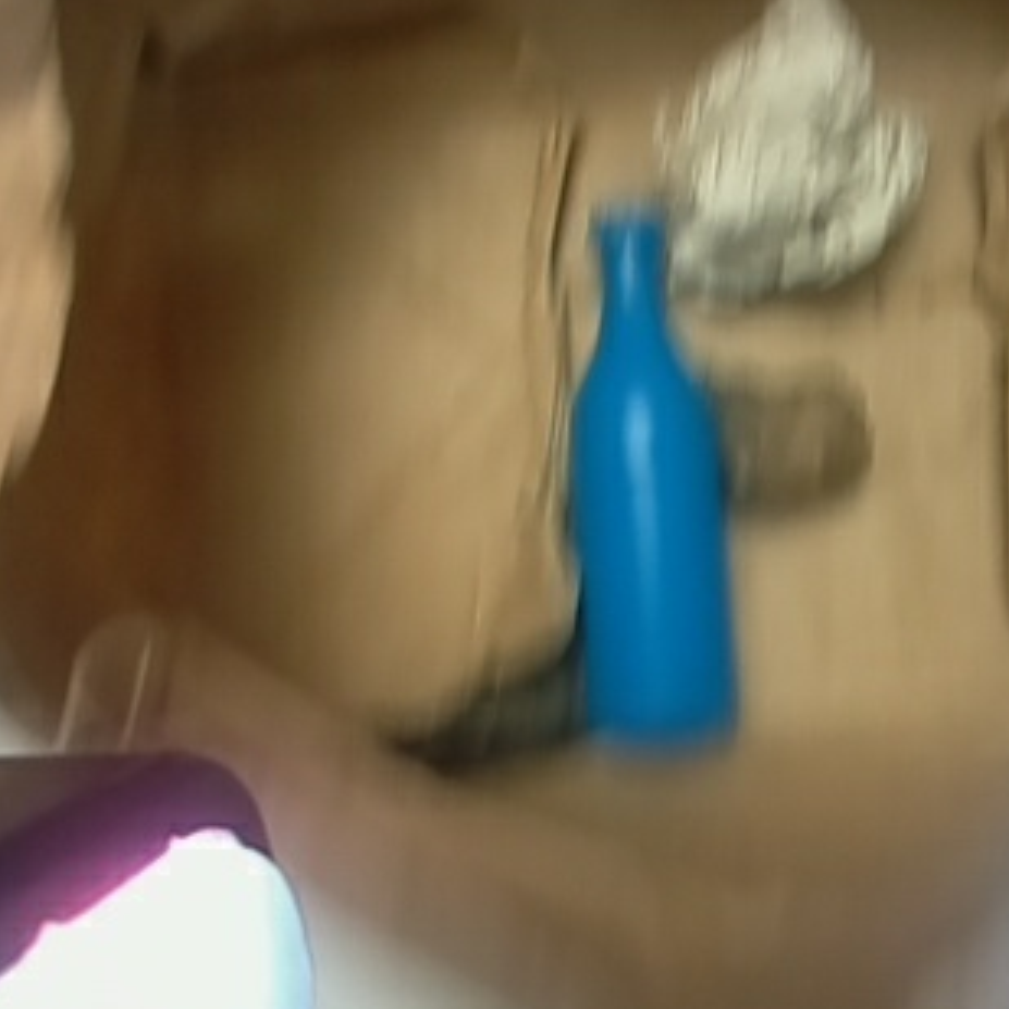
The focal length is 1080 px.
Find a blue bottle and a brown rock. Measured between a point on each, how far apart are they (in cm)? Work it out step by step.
Blue bottle: at (651, 524), depth ≈ 21.8 cm
Brown rock: at (791, 442), depth ≈ 22.0 cm
Offset across the image ≈ 3.3 cm
Depth offset = 22.0 - 21.8 = 0.2 cm
Total distance = sqrt(offset across the image^2 + depth offset^2) = sqrt(3.3^2 + 0.2^2) = 3.3 cm
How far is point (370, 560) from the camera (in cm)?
24.0
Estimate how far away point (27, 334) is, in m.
0.14
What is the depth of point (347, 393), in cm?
24.3
